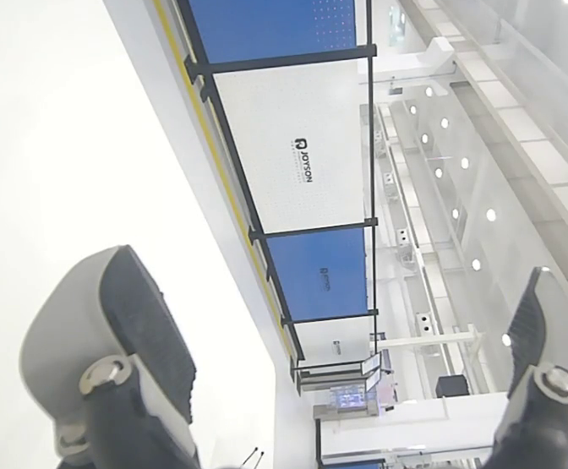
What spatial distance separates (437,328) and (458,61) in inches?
147.49

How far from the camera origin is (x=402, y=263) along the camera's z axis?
526.3 cm

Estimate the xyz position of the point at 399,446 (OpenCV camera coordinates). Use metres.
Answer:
(1.101, 1.965, 3.418)

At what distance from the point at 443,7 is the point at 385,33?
3.158 feet

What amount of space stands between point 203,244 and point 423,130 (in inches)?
244.34

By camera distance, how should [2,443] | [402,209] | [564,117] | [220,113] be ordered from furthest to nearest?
[402,209], [564,117], [220,113], [2,443]

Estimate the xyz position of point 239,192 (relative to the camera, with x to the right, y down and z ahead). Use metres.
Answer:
(-0.235, -0.250, 2.237)

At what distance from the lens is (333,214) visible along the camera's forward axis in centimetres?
228.5

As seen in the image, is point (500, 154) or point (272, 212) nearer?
point (272, 212)

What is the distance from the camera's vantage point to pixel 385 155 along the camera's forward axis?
6.041 meters

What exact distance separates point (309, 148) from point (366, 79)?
0.454m

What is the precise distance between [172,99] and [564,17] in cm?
422.8

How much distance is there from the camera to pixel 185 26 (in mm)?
1687

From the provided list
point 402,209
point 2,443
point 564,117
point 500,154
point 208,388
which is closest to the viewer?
point 2,443

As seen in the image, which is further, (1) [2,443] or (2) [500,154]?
(2) [500,154]

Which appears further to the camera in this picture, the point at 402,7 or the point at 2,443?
the point at 402,7

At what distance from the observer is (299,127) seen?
76.09 inches

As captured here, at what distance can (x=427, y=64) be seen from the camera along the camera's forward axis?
16.334 feet

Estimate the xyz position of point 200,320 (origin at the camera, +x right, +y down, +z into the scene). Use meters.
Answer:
(-0.111, 0.120, 0.550)

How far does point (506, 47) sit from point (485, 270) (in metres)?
2.976

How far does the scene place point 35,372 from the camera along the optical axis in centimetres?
8.5

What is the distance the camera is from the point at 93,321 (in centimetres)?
8.9

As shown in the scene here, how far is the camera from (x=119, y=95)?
14.86 inches
